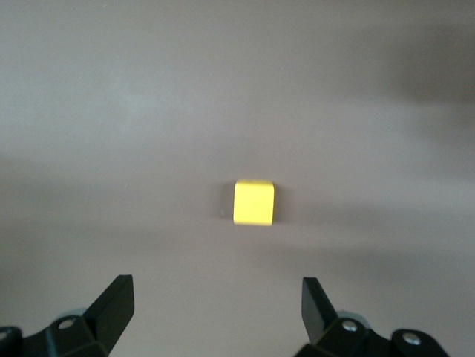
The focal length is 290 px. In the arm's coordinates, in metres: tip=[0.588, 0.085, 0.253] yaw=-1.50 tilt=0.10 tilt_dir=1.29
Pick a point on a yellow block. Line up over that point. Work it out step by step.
Yellow block: pixel (253, 195)
Spot straight below the gripper: (243, 214)
Offset right in the image ≈ 0.013 m
Offset up in the image ≈ 0.024 m
Image right, in the arm's axes = (cos(yaw), sin(yaw)) = (cos(-1.50), sin(-1.50)) = (0.071, -0.997)
Image up, in the arm's axes = (-sin(yaw), cos(yaw)) = (0.997, 0.071)
Move = offset right × image right + offset up × image up = 0.013 × (0.071, -0.997) + 0.024 × (0.997, 0.071) = (0.025, -0.011) m
Target = tip + move = (0.588, 0.085) + (0.025, -0.011) = (0.613, 0.074) m
Distance to move = √(0.025² + (-0.011)²) = 0.027 m
Lined up already (within 0.02 m)? 0.027 ≥ 0.02, so no
